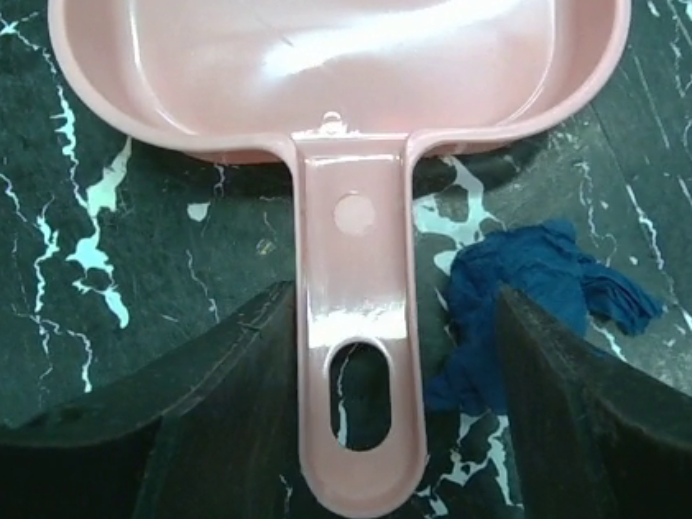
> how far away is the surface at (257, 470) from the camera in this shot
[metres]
0.105 metres.
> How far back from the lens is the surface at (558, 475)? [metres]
0.084 metres.
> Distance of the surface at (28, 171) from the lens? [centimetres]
18.2 centimetres.
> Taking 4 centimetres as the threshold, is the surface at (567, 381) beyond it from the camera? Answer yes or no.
Yes.
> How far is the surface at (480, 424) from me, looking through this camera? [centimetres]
16.9 centimetres.
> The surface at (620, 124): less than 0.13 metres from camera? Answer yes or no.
No.
